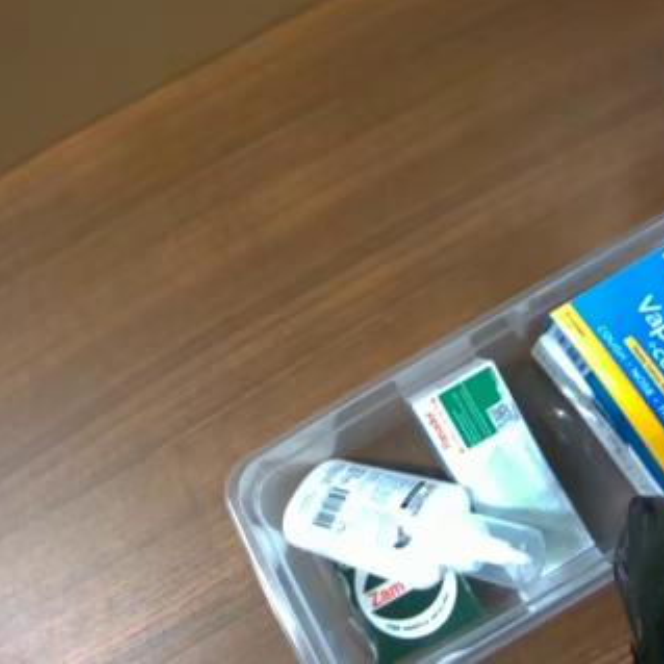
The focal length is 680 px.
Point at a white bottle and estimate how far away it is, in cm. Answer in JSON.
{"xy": [390, 521], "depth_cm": 34.9}
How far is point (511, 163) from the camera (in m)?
0.49
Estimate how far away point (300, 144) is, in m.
0.53
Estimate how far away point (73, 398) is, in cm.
48.4
